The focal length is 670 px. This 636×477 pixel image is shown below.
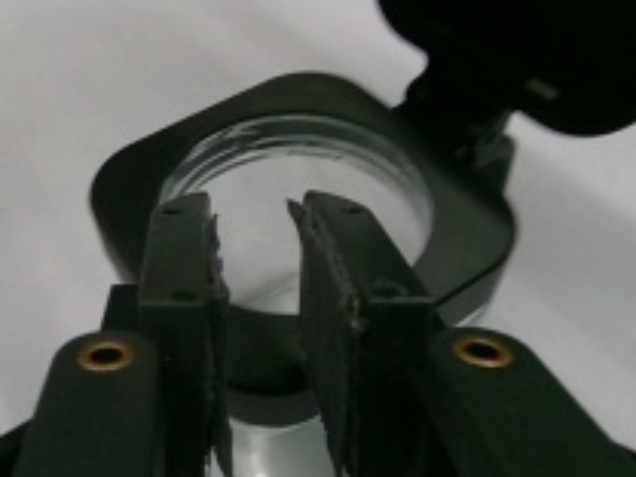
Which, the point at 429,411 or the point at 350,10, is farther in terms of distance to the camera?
the point at 350,10

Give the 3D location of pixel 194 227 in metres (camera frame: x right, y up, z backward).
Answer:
(-0.017, 0.002, -0.091)

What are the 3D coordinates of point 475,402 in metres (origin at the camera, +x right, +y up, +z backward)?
(0.014, -0.015, -0.066)

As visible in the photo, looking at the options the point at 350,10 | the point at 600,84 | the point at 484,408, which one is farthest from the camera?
the point at 350,10

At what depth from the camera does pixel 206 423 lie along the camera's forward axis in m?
0.075

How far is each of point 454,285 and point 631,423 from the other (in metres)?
0.105

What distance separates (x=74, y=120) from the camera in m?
0.280

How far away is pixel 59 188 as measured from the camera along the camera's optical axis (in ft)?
0.833

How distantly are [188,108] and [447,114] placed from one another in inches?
6.10

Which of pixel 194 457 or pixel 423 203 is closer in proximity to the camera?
pixel 194 457

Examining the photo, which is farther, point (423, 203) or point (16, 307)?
point (16, 307)

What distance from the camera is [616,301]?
232mm

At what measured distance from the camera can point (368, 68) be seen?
30.8 cm

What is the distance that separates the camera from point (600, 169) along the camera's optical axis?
270 millimetres

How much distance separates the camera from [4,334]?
210 mm

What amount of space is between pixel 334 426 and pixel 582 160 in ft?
0.724

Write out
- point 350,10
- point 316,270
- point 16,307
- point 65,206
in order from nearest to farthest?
1. point 316,270
2. point 16,307
3. point 65,206
4. point 350,10

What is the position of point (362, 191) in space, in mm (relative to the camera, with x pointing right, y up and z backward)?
(10, 12, -164)

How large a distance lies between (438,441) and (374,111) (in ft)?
0.332

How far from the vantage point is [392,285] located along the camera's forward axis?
0.078 metres

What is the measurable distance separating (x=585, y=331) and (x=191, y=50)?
208 mm

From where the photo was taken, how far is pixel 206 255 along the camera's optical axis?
0.084 meters

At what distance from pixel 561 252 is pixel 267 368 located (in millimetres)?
170
